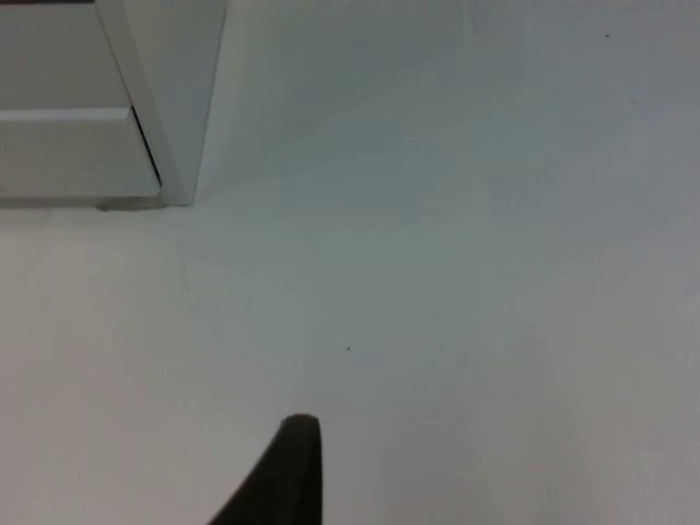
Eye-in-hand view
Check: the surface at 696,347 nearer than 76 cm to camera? yes
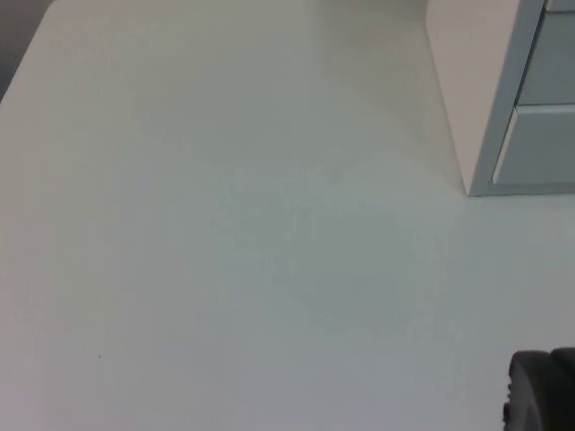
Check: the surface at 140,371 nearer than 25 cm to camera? no
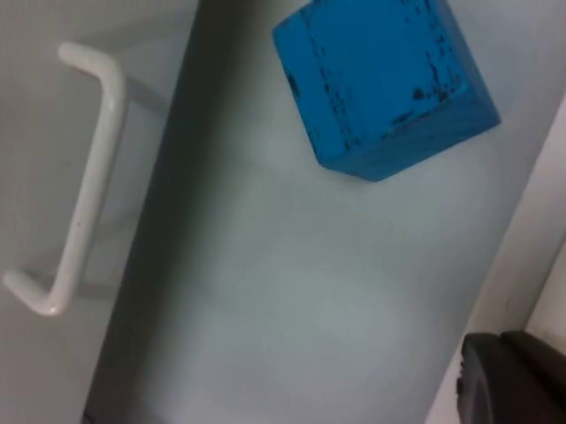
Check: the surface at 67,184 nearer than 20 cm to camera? yes
